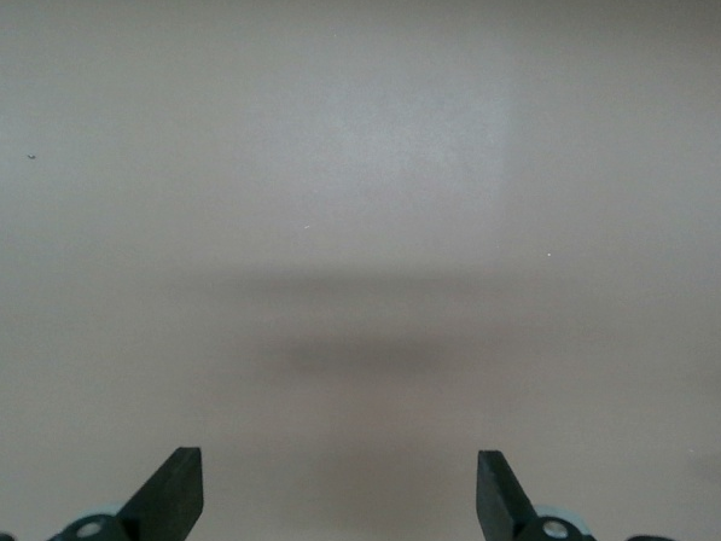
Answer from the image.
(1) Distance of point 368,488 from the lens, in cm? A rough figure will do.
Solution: 58 centimetres
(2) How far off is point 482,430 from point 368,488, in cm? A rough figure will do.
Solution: 16 centimetres
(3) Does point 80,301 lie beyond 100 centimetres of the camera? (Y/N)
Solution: N
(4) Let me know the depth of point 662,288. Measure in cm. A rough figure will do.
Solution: 53 centimetres
